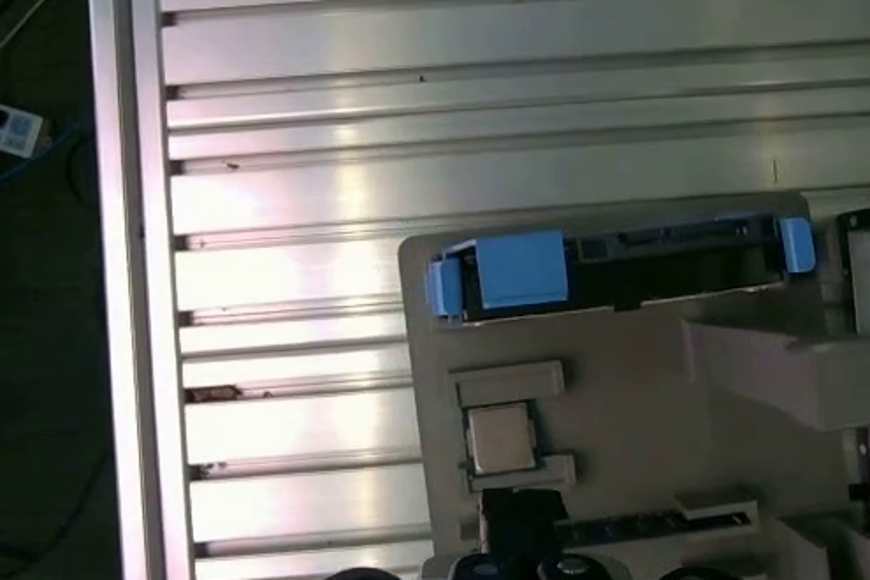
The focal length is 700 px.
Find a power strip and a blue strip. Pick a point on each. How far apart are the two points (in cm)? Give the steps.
Power strip: at (21, 137), depth ≈ 117.2 cm
Blue strip: at (798, 245), depth ≈ 20.5 cm
Offset across the image ≈ 88.2 cm
Depth offset = 117.2 - 20.5 = 96.7 cm
Straight-line distance = sqrt(offset across the image^2 + depth offset^2) = sqrt(88.2^2 + 96.7^2) = 130.9 cm
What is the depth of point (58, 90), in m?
1.200
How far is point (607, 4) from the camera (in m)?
0.376
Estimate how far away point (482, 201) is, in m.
0.369
